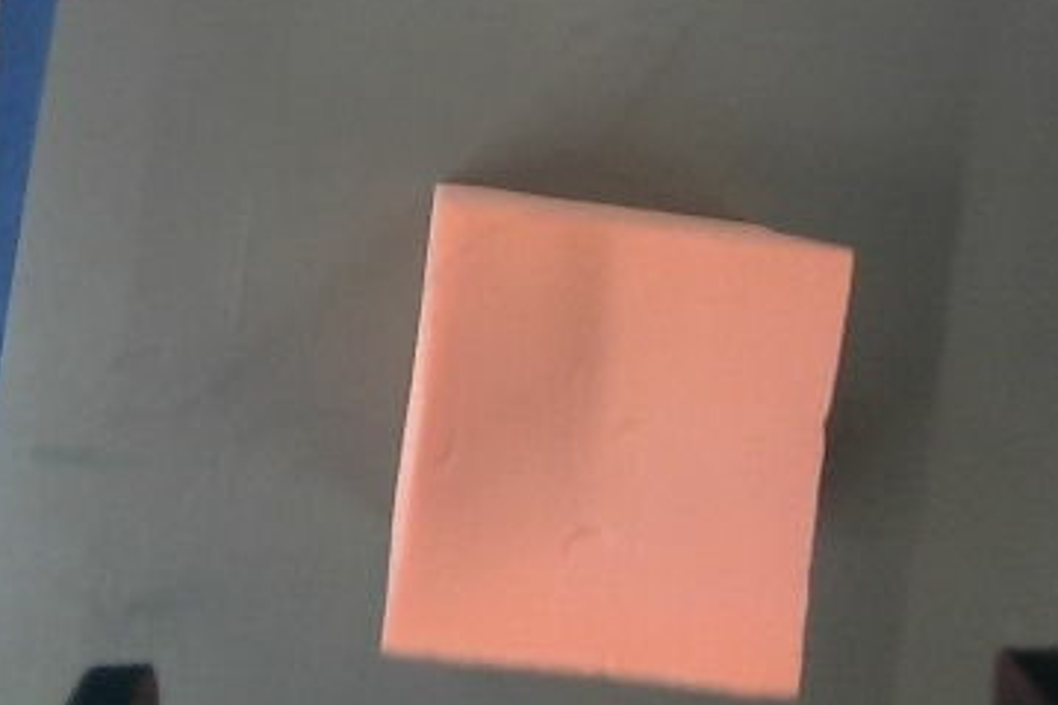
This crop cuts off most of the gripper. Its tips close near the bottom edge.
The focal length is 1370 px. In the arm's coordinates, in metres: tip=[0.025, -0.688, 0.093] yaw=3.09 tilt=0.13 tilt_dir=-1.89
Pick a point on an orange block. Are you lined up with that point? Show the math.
Orange block: at (614, 443)
Where the gripper would land: (549, 625)
Offset right in the picture ~ 0.009 m
Offset up in the picture ~ 0.024 m
Picture right, in the arm's axes = (cos(yaw), sin(yaw)) = (cos(3.09), sin(3.09)) = (-0.999, 0.052)
Picture up, in the arm's axes = (-sin(yaw), cos(yaw)) = (-0.052, -0.999)
Move = offset right * picture right + offset up * picture up = 0.009 * (-0.999, 0.052) + 0.024 * (-0.052, -0.999) = (-0.010, -0.024) m
New position = tip + move = (0.025, -0.688) + (-0.010, -0.024) = (0.015, -0.712) m
Length of the move = sqrt((-0.010)**2 + (-0.024)**2) = 0.026 m
Lined up (within 0.02 m)? 0.026 >= 0.02, so no
